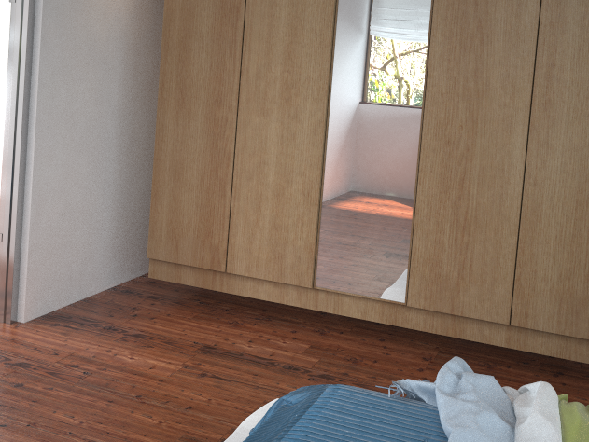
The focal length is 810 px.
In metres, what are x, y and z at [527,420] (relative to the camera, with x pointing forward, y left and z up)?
(2.17, -0.59, -0.50)

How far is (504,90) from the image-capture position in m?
3.38

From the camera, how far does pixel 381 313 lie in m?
3.76

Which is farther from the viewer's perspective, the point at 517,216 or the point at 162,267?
the point at 162,267

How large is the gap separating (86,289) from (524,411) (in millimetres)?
2490

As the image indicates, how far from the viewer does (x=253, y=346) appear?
3675 mm

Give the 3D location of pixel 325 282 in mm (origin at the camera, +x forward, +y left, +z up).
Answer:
(3808, -140, -274)

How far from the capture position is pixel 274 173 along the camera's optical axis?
380 centimetres

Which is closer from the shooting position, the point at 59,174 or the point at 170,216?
the point at 59,174

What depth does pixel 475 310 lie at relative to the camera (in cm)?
357

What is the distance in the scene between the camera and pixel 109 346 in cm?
352

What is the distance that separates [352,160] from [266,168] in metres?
0.42

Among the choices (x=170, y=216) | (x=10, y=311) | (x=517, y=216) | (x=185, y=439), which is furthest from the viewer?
(x=170, y=216)

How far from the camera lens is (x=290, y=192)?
3787mm

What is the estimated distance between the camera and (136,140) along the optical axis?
14.3 feet

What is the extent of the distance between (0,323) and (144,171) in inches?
46.5

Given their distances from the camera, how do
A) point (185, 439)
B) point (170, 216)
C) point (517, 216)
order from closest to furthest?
1. point (185, 439)
2. point (517, 216)
3. point (170, 216)

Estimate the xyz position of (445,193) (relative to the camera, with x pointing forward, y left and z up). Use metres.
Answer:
(3.53, -0.65, 0.12)

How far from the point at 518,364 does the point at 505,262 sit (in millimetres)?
536

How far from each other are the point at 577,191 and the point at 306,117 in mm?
1198

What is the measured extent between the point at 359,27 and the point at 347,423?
75.3 inches

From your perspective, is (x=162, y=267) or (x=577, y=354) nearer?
(x=577, y=354)

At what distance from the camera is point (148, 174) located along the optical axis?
14.9ft
